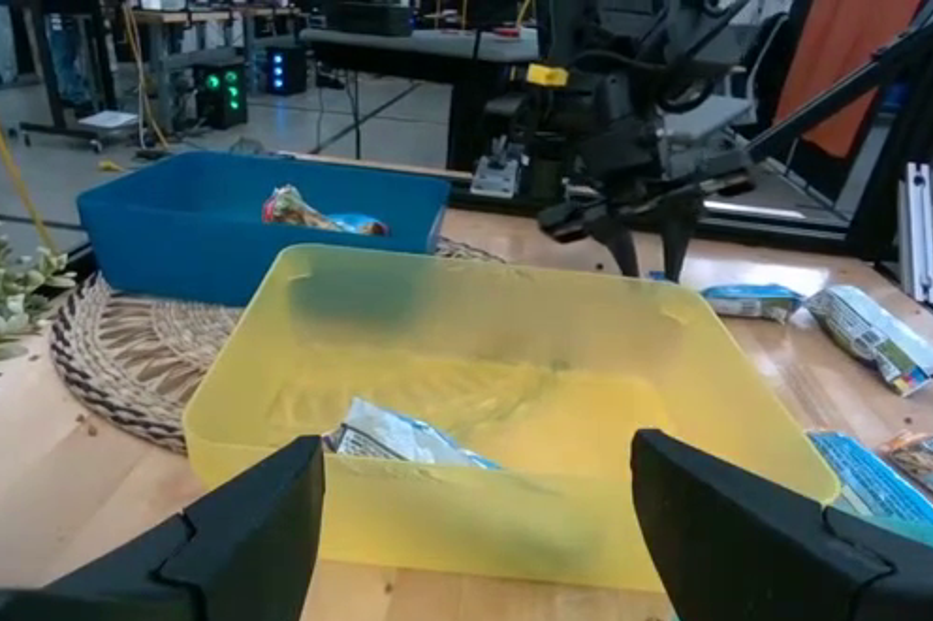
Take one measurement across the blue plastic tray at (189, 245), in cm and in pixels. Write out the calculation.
Real size ≈ 25.1 cm
Opposite edges: (82, 219), (435, 245)
Size in pixels = √((435 - 82)² + (245 - 219)²) = 354 px
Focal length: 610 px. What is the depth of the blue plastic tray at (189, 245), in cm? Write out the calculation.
Depth = focal length · real size / size in pixels = 610 · 25.1 / 354 = 43.3 cm
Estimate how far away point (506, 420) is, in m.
0.36
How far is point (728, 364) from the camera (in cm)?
31.7
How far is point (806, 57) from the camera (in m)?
3.95
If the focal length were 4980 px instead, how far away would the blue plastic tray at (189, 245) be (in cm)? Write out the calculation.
Depth = focal length · real size / size in pixels = 4980 · 25.1 / 354 = 353.1 cm
